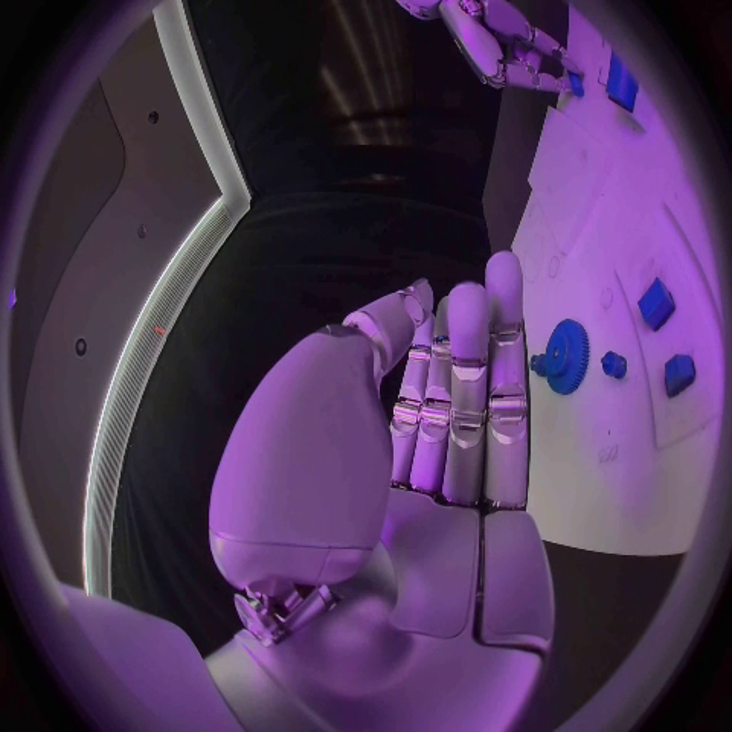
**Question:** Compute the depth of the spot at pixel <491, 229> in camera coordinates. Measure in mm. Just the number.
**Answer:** 431

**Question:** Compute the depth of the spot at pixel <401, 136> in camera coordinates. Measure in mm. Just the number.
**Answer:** 756

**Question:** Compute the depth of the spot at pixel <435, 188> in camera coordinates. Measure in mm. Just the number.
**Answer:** 918

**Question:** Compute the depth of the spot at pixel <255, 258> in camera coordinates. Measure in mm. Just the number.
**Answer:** 950

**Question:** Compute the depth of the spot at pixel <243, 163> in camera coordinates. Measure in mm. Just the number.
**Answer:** 899

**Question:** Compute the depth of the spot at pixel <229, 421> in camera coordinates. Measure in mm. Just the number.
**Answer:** 689

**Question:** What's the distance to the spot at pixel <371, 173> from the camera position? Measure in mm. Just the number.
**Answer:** 937

